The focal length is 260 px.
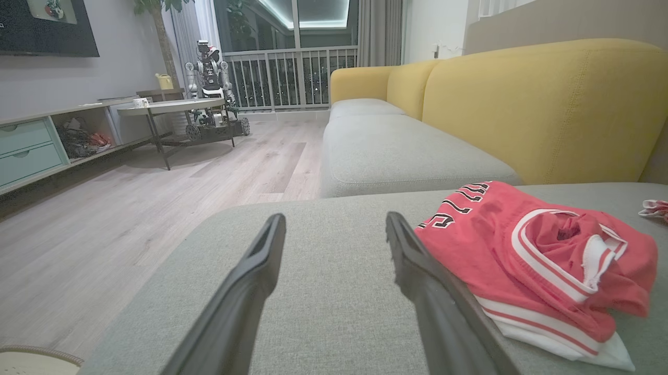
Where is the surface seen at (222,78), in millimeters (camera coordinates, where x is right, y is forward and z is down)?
(-1214, 2729, -1304)

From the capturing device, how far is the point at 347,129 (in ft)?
3.956

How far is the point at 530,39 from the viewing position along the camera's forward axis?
111.2cm

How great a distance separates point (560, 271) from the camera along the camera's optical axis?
0.217 meters

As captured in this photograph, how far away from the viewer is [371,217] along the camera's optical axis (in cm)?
42.3

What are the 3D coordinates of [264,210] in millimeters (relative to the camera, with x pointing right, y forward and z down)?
(-134, 492, 22)

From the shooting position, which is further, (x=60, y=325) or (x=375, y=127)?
(x=375, y=127)

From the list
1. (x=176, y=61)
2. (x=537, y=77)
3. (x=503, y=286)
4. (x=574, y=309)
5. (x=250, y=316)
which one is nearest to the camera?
(x=250, y=316)

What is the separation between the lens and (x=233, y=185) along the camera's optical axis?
161.3 centimetres

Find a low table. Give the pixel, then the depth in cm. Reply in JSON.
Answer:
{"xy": [173, 106], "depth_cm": 186.0}

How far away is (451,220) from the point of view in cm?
30.1

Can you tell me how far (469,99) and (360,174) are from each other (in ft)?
2.285

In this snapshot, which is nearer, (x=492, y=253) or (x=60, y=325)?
(x=492, y=253)

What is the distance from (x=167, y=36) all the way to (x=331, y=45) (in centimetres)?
207.9

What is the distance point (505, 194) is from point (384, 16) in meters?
3.818

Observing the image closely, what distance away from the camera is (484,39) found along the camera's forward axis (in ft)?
4.866

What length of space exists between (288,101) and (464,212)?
13.366 ft

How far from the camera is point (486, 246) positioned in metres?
0.271
